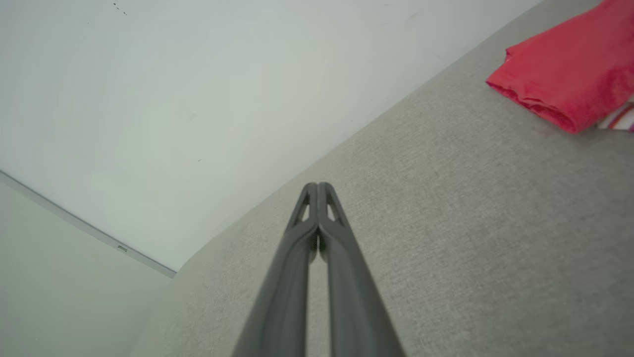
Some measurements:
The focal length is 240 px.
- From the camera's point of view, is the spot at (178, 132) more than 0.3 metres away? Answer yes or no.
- yes
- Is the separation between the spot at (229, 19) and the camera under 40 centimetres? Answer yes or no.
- no
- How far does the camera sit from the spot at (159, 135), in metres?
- 0.691 metres
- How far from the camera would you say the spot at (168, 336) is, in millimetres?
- 438 millimetres
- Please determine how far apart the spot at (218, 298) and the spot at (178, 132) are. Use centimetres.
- 49.0 centimetres
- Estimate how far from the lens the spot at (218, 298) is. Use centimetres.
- 39.3 centimetres
